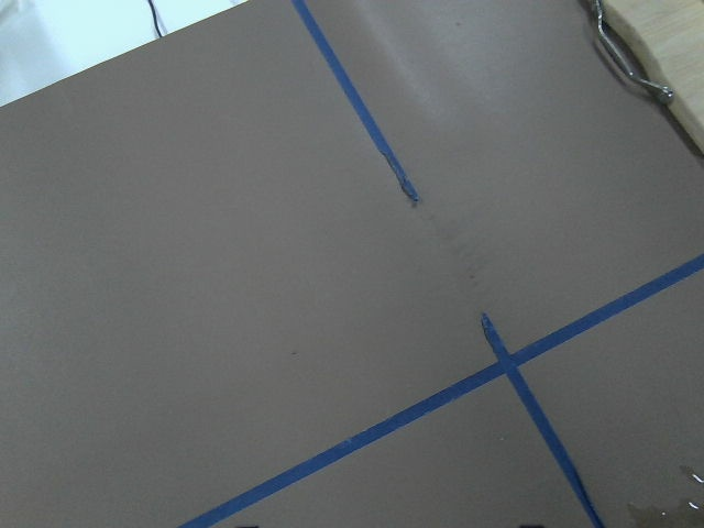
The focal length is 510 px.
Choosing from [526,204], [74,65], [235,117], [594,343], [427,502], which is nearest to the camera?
[427,502]

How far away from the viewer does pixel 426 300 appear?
407mm

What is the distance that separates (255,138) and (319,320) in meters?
0.173

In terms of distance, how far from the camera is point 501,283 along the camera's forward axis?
0.409 metres

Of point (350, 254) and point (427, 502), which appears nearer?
point (427, 502)

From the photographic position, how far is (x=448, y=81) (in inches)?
18.02

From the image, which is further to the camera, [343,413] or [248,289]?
[248,289]

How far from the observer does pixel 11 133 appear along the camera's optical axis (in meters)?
0.462

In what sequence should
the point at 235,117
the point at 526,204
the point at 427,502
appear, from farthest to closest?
the point at 235,117
the point at 526,204
the point at 427,502

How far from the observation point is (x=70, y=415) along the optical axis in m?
0.395

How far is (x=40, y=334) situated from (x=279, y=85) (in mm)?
293

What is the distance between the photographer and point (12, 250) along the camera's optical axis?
17.02 inches

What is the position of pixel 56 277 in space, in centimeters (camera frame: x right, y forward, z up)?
(-24.6, 42.4, -0.9)

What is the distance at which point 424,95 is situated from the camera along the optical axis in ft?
1.494

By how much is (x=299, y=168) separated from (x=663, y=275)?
1.012ft

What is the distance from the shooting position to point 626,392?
383 millimetres

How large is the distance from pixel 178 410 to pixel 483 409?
0.232 m

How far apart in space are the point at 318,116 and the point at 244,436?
0.275m

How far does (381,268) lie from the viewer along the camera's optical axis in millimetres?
416

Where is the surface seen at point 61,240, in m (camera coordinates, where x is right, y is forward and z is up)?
(-0.247, 0.433, 0.023)

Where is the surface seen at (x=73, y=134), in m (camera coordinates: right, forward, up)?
(-0.251, 0.459, 0.119)

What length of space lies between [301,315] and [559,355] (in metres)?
0.202

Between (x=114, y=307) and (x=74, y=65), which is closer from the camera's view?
(x=114, y=307)
